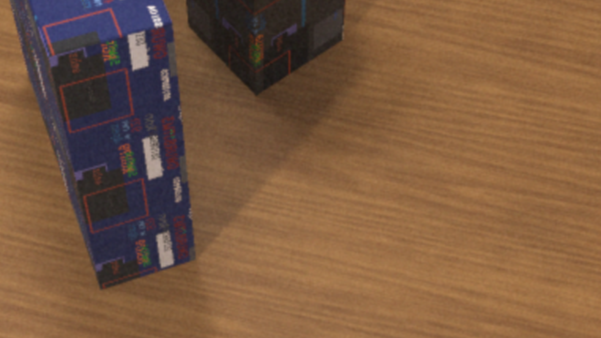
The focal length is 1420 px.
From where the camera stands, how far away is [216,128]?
861 mm

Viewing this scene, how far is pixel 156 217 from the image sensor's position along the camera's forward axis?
0.758 m

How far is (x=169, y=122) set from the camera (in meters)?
0.691

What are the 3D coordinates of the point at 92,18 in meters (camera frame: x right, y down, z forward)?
(-0.092, -0.066, 0.630)

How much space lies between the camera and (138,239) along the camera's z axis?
30.31 inches

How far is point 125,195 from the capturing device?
0.730 m

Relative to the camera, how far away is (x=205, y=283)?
0.804 meters

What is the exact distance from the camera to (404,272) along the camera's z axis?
2.654 ft

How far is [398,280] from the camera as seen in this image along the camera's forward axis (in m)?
0.806

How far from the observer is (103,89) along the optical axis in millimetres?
651
